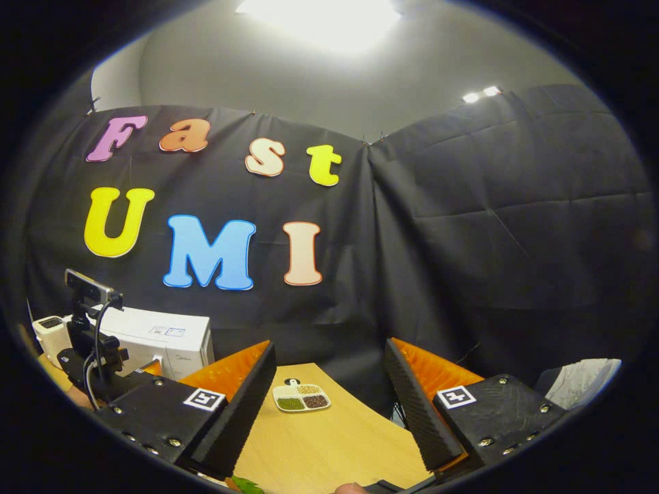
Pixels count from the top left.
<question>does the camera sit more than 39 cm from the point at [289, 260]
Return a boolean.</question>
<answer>true</answer>
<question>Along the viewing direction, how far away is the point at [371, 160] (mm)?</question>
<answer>1172 mm</answer>
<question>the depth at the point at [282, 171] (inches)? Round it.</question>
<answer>37 in</answer>
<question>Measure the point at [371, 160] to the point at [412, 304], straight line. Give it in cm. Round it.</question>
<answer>92 cm</answer>
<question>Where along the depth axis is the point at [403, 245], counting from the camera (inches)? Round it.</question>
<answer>36 in</answer>
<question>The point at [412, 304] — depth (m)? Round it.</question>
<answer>0.81 m</answer>
